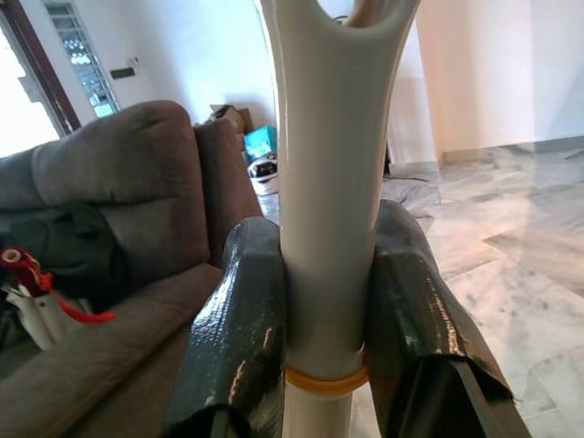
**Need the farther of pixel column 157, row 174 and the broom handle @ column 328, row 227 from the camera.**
Pixel column 157, row 174 is further.

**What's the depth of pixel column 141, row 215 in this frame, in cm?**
Looks like 82.9cm.

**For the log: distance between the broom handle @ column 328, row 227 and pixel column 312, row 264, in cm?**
Around 0.9cm.

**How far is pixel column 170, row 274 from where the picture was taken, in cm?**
Roughly 83.2cm from the viewpoint.

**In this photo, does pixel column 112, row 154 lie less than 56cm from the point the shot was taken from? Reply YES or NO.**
NO

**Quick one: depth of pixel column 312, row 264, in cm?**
I'd say 7.4cm.

